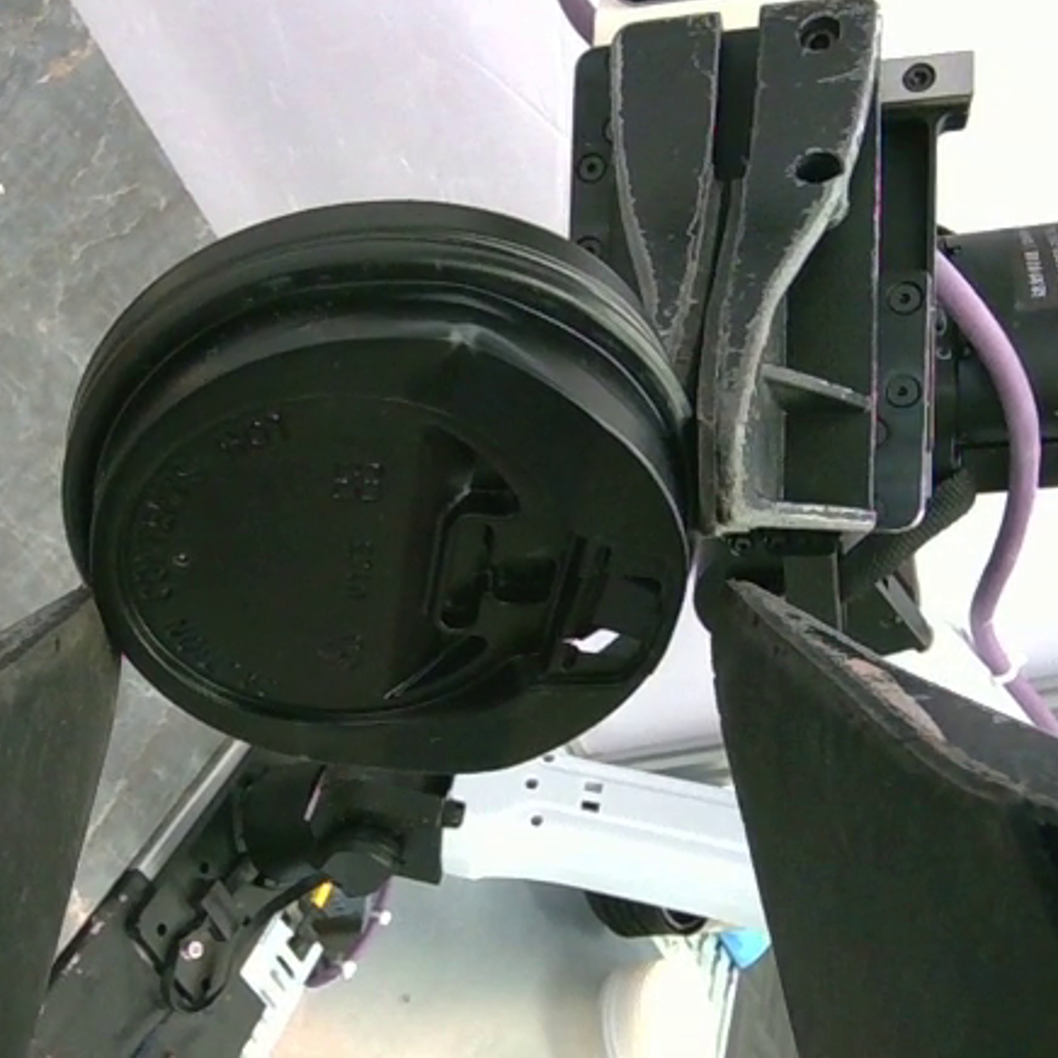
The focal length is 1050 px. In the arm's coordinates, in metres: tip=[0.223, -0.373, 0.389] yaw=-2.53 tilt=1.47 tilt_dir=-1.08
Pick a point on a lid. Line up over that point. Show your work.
Lid: at (387, 503)
Going straight down, the gripper lands at: (410, 610)
Gap right in the image ≈ -0.023 m
Gap up in the image ≈ 0.002 m
Image right, in the arm's axes = (cos(yaw), sin(yaw)) = (cos(-2.53), sin(-2.53)) = (-0.819, -0.574)
Image up, in the arm's axes = (-sin(yaw), cos(yaw)) = (0.574, -0.819)
Move = gap right × image right + gap up × image up = -0.023 × (-0.819, -0.574) + 0.002 × (0.574, -0.819) = (0.020, 0.012) m
New position = tip + move = (0.223, -0.373) + (0.020, 0.012) = (0.243, -0.361) m
Length of the move = √(0.020² + 0.012²) = 0.023 m
Lined up before the move (within 0.02 m)? 0.023 ≥ 0.02, so no
